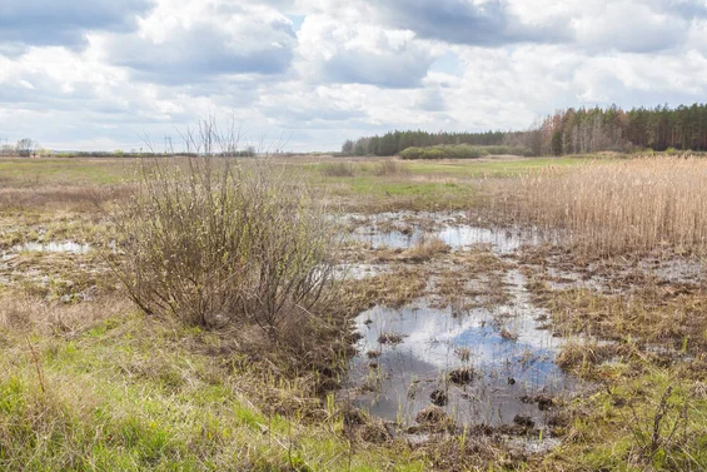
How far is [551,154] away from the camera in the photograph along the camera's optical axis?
2696 inches

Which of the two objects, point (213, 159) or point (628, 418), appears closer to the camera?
point (628, 418)

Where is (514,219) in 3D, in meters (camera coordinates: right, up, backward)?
(5.25, 0.53, -16.91)

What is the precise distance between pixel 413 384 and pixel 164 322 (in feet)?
11.2

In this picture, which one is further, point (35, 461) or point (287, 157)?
point (287, 157)

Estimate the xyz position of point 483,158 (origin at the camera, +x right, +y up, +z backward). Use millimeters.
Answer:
(15795, 9412, -63183)

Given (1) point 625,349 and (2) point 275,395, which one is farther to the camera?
(1) point 625,349

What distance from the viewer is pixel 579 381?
5.66 metres

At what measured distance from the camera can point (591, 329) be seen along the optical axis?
7187 millimetres

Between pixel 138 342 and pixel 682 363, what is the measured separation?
6262 mm

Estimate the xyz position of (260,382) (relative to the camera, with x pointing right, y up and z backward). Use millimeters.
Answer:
(-948, -1500, -5333)

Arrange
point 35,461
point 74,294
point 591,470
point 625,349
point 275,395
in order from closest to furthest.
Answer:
1. point 35,461
2. point 591,470
3. point 275,395
4. point 625,349
5. point 74,294

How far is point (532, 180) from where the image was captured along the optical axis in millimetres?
17850

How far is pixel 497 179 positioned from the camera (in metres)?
27.9

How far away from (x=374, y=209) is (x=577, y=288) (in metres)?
11.6

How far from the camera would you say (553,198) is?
53.5 feet

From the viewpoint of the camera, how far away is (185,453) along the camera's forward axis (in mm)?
3414

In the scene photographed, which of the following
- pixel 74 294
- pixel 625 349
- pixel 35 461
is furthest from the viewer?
pixel 74 294

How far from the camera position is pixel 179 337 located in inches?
255

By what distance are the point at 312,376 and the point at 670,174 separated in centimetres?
1311

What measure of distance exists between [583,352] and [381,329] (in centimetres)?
270

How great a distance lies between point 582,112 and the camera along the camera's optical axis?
76161 millimetres

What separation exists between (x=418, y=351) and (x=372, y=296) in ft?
8.03
